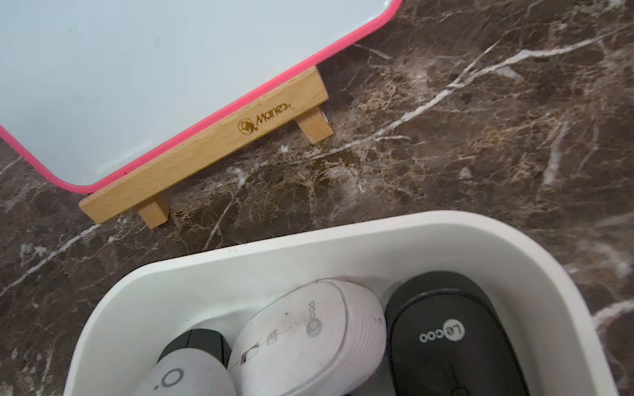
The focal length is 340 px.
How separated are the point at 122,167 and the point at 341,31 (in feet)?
0.586

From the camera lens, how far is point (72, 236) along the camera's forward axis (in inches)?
13.19

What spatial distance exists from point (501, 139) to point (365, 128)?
0.094 meters

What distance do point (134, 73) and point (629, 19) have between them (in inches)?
12.57

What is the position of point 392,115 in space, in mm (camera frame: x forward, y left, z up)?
(258, -57, 56)

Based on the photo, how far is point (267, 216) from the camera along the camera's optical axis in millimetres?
260

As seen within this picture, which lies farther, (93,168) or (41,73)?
(93,168)

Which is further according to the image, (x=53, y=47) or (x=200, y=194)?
(x=200, y=194)

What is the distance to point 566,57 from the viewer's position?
22.8cm

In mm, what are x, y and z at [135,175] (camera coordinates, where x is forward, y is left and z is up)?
(239, 125, 13)

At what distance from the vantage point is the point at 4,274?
1.150 ft

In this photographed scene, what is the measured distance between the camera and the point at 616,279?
0.539 ft

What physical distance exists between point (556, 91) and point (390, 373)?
0.644 feet

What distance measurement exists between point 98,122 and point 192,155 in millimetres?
68

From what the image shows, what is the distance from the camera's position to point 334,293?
0.163 metres

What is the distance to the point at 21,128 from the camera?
0.238 metres

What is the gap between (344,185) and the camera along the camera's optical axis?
0.809ft

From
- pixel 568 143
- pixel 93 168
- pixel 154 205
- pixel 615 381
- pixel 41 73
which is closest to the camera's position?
pixel 615 381

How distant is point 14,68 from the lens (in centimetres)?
22.2

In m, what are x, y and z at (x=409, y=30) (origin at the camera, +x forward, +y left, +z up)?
(0.288, -0.076, 0.124)

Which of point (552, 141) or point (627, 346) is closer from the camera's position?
point (627, 346)

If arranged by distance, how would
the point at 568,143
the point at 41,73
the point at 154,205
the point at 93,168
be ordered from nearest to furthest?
the point at 568,143 → the point at 41,73 → the point at 93,168 → the point at 154,205

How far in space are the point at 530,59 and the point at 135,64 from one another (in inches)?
10.23
